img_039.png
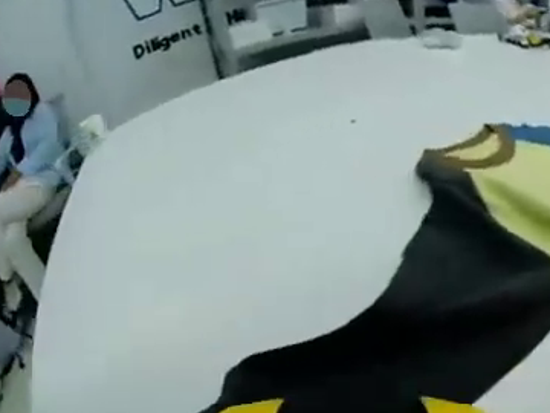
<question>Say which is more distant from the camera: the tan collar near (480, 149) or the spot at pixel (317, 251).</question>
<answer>the tan collar near (480, 149)</answer>
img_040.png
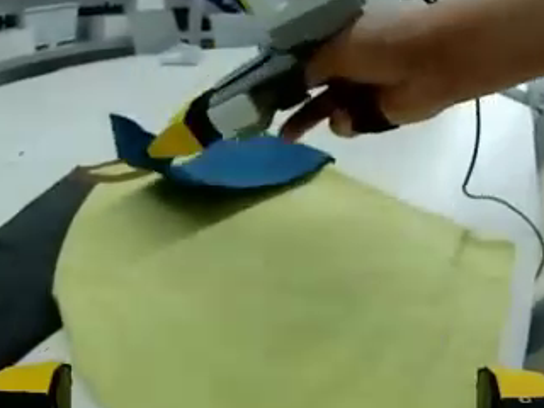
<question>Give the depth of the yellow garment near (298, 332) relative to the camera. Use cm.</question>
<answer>approximately 22.6 centimetres</answer>
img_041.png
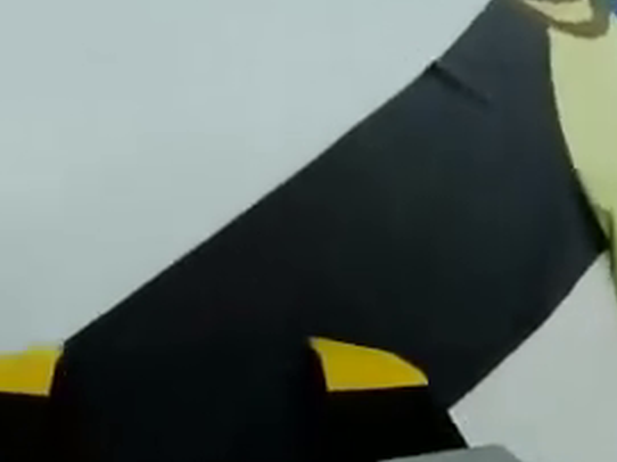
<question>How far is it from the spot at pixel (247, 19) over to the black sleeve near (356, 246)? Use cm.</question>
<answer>approximately 16.4 centimetres</answer>
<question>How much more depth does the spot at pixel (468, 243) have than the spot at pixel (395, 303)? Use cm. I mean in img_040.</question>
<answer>approximately 7.8 centimetres</answer>
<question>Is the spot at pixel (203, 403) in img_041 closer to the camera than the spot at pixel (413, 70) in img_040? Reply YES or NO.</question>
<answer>YES</answer>
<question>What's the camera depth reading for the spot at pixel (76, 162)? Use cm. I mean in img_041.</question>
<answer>approximately 20.5 centimetres</answer>
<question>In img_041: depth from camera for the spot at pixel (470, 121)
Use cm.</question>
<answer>approximately 25.4 centimetres</answer>
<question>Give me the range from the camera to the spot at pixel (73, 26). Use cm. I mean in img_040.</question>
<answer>approximately 191.5 centimetres</answer>
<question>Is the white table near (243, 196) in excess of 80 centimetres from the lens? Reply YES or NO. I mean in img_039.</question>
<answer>NO</answer>
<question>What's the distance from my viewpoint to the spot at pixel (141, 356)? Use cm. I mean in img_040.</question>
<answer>approximately 19.4 centimetres</answer>
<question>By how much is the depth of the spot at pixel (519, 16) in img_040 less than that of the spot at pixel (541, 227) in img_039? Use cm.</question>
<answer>5.5 centimetres</answer>
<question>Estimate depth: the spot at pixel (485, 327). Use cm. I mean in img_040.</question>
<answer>approximately 23.7 centimetres</answer>
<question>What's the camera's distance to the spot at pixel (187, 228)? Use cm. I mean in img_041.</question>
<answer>approximately 19.8 centimetres</answer>
